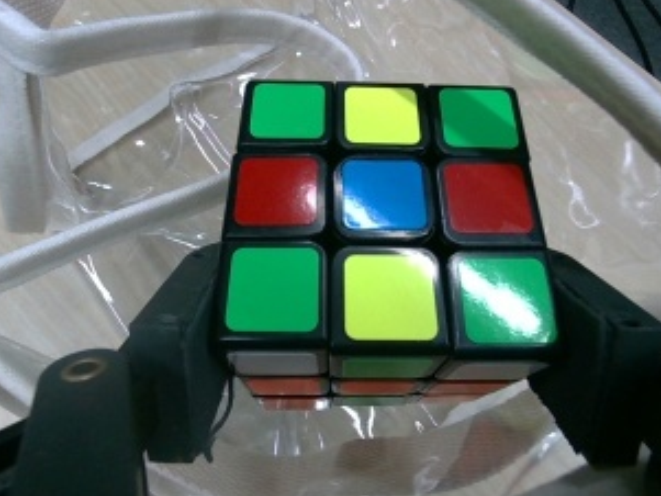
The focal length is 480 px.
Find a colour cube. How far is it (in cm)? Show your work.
Location: (387, 301)
Edge pixels: (225, 245), (543, 245)
Size in pixels = 543 − 225 = 318 px
Physical size ≈ 5.4 cm
Depth = focal length × physical size / size in pixels = 480 × 5.4 / 318 = 8.2 cm
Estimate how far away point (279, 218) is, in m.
0.082
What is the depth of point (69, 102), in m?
0.281
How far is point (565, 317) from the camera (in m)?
0.077
